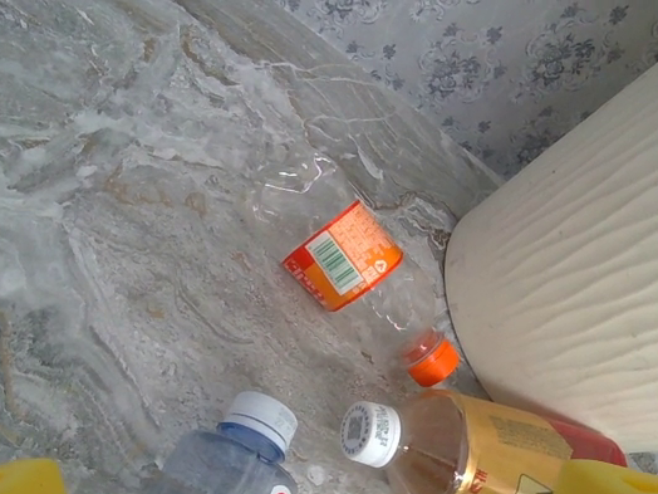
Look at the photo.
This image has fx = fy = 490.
### Sweeping across the image from its right edge, which of the orange-labelled bottle at 342,258 or the gold-labelled bottle at 484,466 would the gripper draw level with first?
The gold-labelled bottle

### If the orange-labelled bottle at 342,258 were packed so it is in the same image column as the gold-labelled bottle at 484,466, would that mean pushing it left?
No

